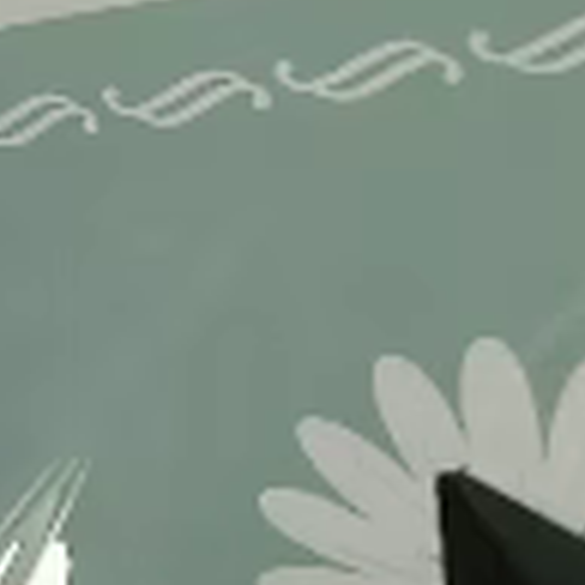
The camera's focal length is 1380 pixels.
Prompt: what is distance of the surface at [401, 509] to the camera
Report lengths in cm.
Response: It's 28.2 cm away.

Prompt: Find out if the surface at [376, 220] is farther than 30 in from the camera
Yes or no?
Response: No.

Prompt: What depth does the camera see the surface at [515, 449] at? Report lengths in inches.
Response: Its depth is about 10.6 in.

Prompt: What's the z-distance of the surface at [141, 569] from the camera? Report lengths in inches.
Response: The depth is 12.2 in.

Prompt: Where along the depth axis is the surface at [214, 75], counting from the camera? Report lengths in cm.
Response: Looks like 25.6 cm.

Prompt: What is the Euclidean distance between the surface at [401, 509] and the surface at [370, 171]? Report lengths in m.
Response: Around 0.071 m, point to point.

